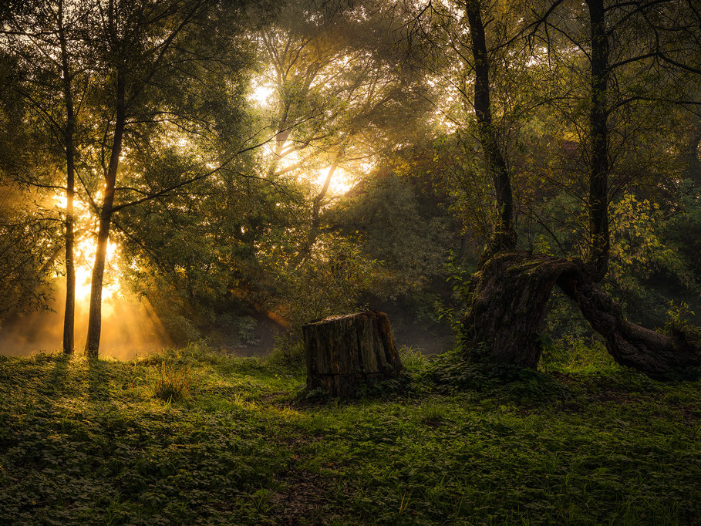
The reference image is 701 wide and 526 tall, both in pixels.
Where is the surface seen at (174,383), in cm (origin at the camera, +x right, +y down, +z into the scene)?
(-270, 184, 696)

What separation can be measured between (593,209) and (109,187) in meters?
11.6

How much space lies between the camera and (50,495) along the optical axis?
333 centimetres

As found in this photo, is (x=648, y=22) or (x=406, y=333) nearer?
(x=648, y=22)

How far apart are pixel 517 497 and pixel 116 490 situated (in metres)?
3.20

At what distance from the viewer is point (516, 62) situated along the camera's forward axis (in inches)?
335

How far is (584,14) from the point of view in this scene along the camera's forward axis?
9.70m

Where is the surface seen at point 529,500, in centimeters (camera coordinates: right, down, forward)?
(141, 188, 381)

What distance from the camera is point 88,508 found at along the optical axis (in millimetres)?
3209

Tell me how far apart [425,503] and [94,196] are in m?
14.8

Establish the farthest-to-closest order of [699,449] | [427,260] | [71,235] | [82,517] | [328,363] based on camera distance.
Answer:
1. [427,260]
2. [71,235]
3. [328,363]
4. [699,449]
5. [82,517]

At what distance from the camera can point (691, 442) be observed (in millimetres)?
4901

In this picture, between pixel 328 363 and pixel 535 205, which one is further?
pixel 535 205

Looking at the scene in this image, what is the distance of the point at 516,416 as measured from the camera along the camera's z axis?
599cm

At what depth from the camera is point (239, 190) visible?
13786 millimetres

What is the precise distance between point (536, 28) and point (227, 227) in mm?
12661

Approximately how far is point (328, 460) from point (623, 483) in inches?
102

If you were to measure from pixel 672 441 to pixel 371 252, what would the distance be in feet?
64.4

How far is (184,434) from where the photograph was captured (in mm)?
4915

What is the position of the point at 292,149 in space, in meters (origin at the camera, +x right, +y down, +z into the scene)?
(-2.97, -5.76, 23.44)

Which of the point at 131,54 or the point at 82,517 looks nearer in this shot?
the point at 82,517

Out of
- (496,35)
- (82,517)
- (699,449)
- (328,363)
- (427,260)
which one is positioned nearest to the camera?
(82,517)

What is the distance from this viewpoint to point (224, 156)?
577 inches
